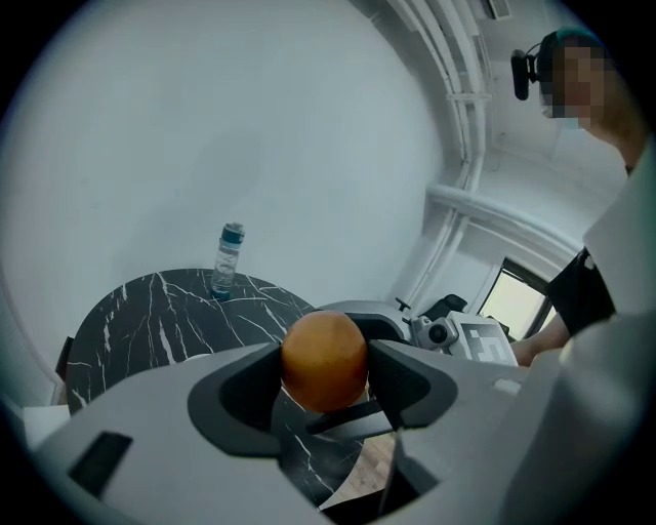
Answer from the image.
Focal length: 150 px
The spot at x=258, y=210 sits 674 millimetres from the camera.
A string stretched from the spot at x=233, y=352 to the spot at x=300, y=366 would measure 43 millimetres.
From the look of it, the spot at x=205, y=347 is 290 millimetres from the camera.
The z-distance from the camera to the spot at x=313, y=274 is 1075 millimetres.
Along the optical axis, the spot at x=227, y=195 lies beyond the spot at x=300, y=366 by 465 millimetres.
